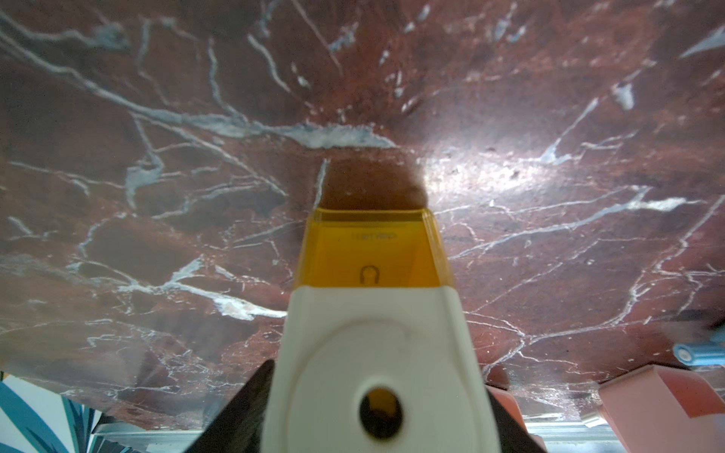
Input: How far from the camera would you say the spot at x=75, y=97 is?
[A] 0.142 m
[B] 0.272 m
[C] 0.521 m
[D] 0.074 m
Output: [D]
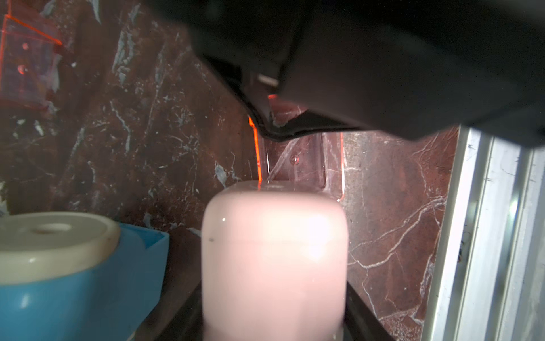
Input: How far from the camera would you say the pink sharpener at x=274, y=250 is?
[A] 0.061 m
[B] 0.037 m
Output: [A]
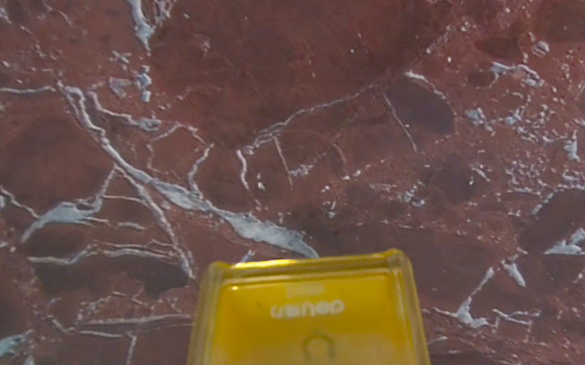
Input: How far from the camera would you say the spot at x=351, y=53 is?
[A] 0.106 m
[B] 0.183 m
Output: [B]
